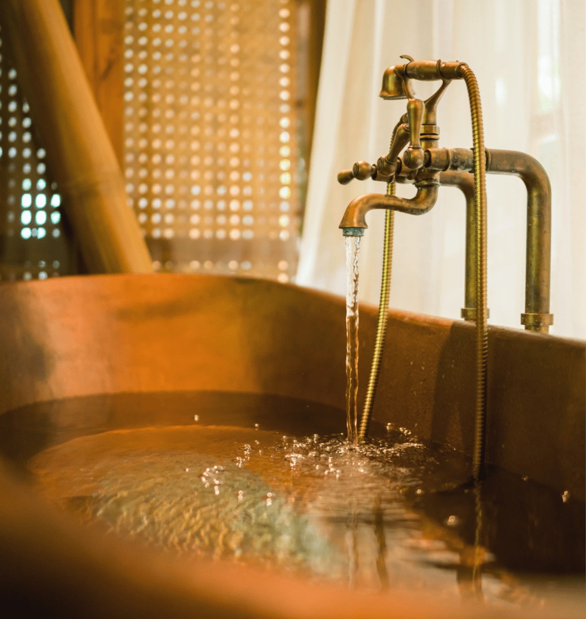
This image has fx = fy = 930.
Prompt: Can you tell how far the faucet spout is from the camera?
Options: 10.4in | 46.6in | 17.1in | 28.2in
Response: 46.6in

